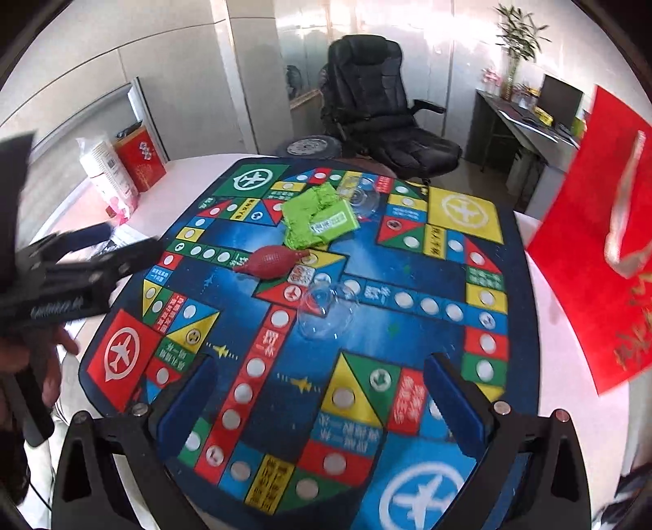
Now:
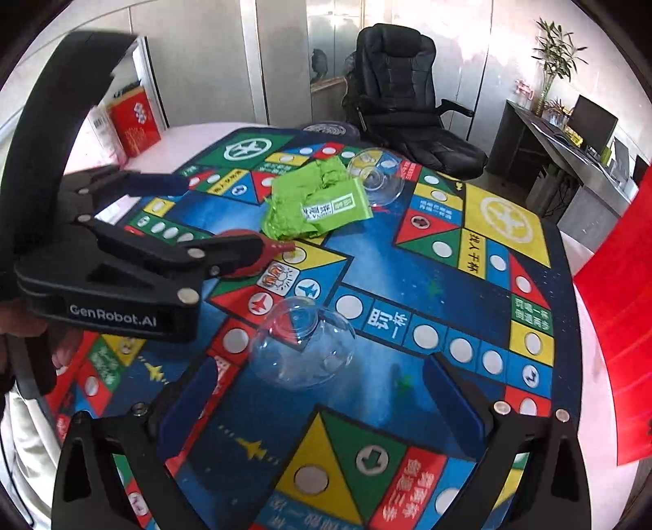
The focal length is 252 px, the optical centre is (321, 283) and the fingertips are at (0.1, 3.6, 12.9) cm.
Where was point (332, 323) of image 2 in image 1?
[342, 298]
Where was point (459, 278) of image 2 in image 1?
[424, 260]
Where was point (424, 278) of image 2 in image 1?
[399, 263]
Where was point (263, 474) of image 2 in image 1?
[311, 401]
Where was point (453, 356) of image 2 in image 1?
[424, 309]
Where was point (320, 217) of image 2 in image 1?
[323, 231]
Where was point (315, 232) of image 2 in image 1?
[321, 241]
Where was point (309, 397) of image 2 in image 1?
[334, 344]
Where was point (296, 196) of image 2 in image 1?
[303, 217]
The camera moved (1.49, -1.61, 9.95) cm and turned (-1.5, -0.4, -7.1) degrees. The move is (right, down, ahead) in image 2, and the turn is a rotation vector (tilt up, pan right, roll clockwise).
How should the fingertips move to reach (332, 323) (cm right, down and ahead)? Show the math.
Same point in image 1: (342, 298)
Lens distortion: small
Corrected for the turn = (342, 298) rotated by (1.5, 0.4, 7.1) degrees = (342, 294)
Parallax in y = 294 - 323 = -29 px
Pixels from centre = 294 - 283 = 11 px
Depth = (focal length * move down - pixels from centre * move ahead) / parallax = (252 * (-1.61) - 11 * 9.95) / (-29) = (-405.72 - 109.45) / (-29) = -515.17 / (-29) = 17.8 cm
Right of the camera = (x - centre x) * depth / focal length = (332 - 321) * 17.8 / 252 = 0.8 cm
Down from the camera = (y - centre y) * depth / focal length = (323 - 283) * 17.8 / 252 = 2.8 cm
Offset = (right, down, depth) - fingertips = (0.8, 2.8, 17.8) - (0.1, 3.6, 12.9) = (0.7, -0.8, 4.9) cm
Is that point where the fingertips would close? no
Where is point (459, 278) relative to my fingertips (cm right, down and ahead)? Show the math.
Same point in image 1: (424, 260)
Lens distortion: too large to triangulate
Depth ≈ 19.5 cm
Right of the camera ≈ 12.0 cm
Down from the camera ≈ -0.5 cm
Offset = (right, down, depth) - fingertips = (12.0, -0.5, 19.5) - (0.1, 3.6, 12.9) = (11.9, -4.1, 6.6) cm
Is that point where the fingertips would close? no
